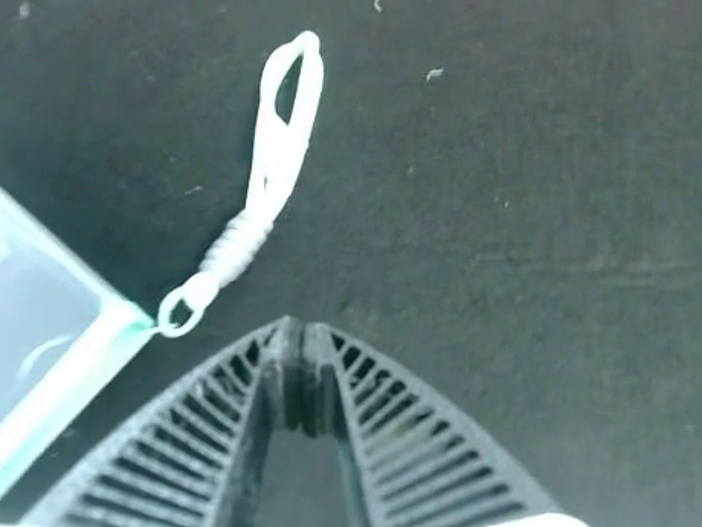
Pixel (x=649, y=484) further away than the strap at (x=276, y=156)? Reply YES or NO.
NO.
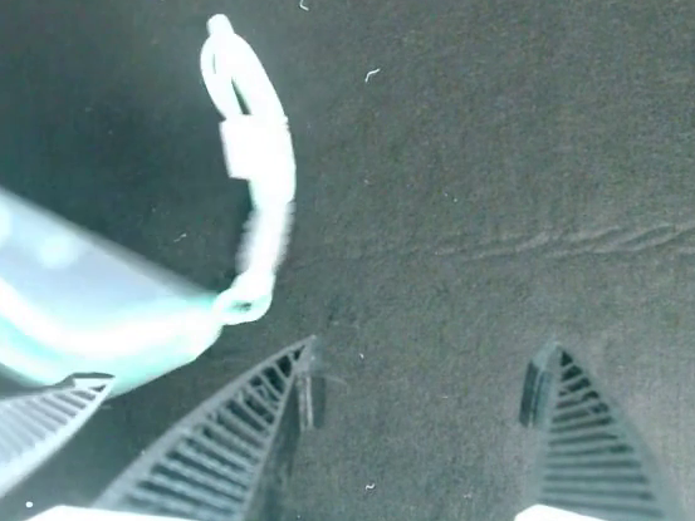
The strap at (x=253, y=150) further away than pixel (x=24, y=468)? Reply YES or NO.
YES.
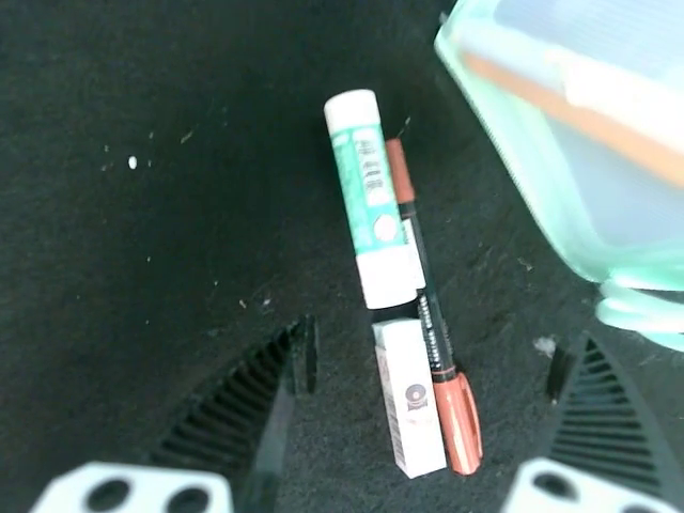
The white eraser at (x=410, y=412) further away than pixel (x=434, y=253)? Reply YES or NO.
NO.
